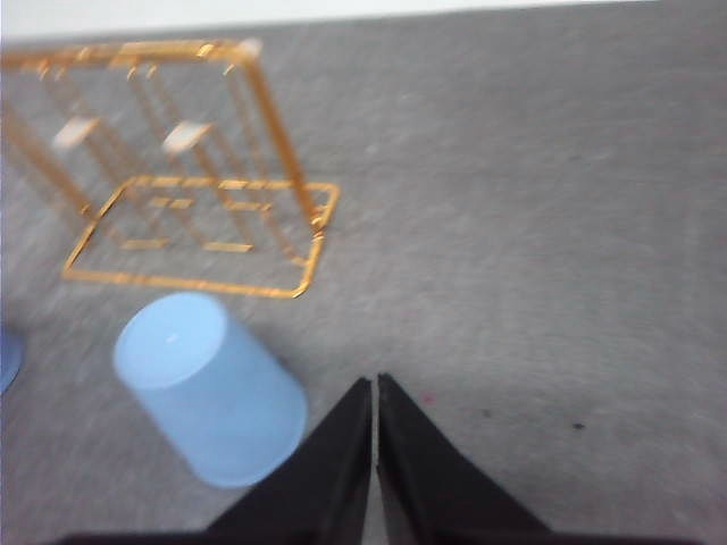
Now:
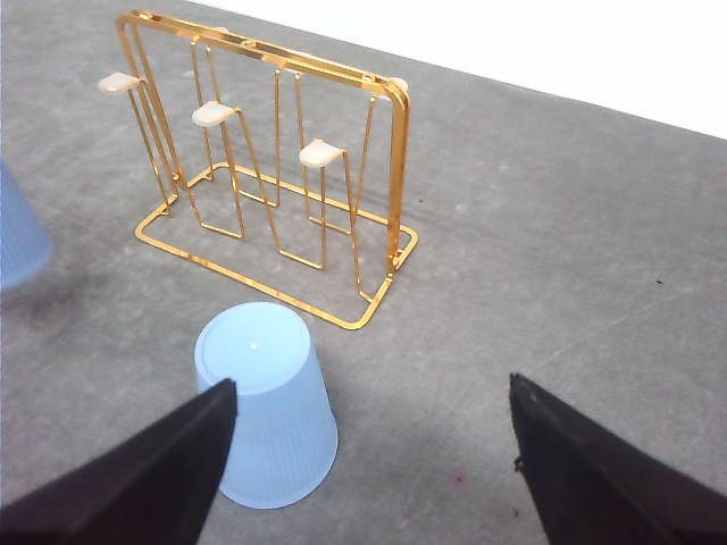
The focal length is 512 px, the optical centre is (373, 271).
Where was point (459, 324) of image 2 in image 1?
[395, 258]
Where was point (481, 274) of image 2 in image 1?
[405, 205]
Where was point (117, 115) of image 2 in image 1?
[16, 168]
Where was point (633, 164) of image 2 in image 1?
[526, 54]
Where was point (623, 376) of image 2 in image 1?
[557, 256]
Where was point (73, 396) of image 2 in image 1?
[46, 444]
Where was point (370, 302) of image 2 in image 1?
[306, 266]
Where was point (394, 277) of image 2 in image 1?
[324, 235]
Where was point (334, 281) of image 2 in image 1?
[267, 257]
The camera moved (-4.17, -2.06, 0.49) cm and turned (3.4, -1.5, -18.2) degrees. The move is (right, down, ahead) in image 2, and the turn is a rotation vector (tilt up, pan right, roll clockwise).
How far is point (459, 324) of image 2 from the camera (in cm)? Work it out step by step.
Match in image 1: (395, 258)
Lens distortion: small
Without the rotation = (395, 258) rotated by (-3.4, 1.5, 18.2) degrees = (406, 298)
Parallax in x = 406 - 459 = -53 px
Pixels from centre = 406 - 373 = 33 px
Depth = (focal length * move right - pixels from centre * move ahead) / parallax = (512 * (-4.17) - 33 * 0.49) / (-53) = (-2135.04 - 16.17) / (-53) = -2151.21 / (-53) = 40.6 cm
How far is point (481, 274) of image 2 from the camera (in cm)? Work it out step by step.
Match in image 1: (405, 205)
Lens distortion: small
Without the rotation = (405, 205) rotated by (-3.4, 1.5, 18.2) degrees = (432, 250)
Parallax in x = 432 - 481 = -49 px
Pixels from centre = 432 - 373 = 59 px
Depth = (focal length * move right - pixels from centre * move ahead) / parallax = (512 * (-4.17) - 59 * 0.49) / (-49) = (-2135.04 - 28.91) / (-49) = -2163.95 / (-49) = 44.2 cm
